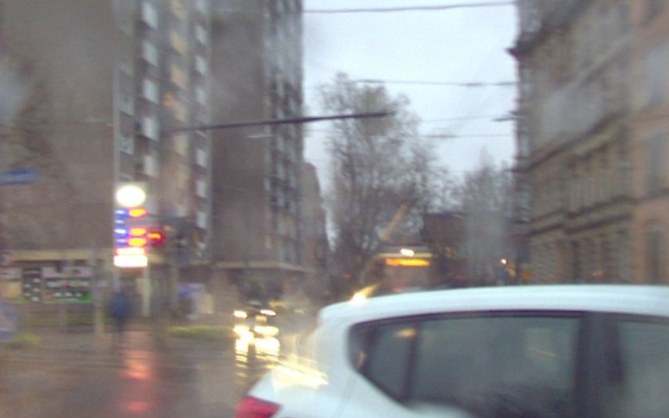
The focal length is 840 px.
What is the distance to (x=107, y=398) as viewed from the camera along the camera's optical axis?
1172 cm

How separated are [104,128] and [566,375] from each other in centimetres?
5778

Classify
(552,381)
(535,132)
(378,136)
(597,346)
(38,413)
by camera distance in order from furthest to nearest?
(535,132) > (378,136) > (38,413) > (552,381) > (597,346)

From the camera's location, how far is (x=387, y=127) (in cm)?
2190

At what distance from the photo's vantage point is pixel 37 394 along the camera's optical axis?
11.5m

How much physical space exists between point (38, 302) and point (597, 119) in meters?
35.6

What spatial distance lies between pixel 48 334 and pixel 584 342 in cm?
1047

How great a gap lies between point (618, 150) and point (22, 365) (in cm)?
3296

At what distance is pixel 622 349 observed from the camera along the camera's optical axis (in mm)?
2557

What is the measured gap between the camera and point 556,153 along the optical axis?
167ft

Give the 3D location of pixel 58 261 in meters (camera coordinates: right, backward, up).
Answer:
(-4.02, -12.01, -0.74)

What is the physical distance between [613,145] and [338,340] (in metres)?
38.4

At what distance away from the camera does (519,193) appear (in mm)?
57467

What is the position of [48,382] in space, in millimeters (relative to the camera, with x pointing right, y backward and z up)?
(-4138, -11813, -2433)

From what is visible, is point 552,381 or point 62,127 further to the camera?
point 62,127

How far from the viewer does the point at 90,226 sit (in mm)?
57328

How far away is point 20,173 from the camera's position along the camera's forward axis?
465 inches

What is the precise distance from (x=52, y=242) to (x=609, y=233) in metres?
32.9

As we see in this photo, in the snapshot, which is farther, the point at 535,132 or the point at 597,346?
the point at 535,132

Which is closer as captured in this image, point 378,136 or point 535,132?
point 378,136

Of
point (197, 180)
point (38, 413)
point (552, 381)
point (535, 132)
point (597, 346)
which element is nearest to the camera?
point (597, 346)

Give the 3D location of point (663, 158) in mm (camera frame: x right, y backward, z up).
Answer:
(12488, -33571, 1804)

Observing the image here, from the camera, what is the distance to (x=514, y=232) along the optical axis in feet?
189
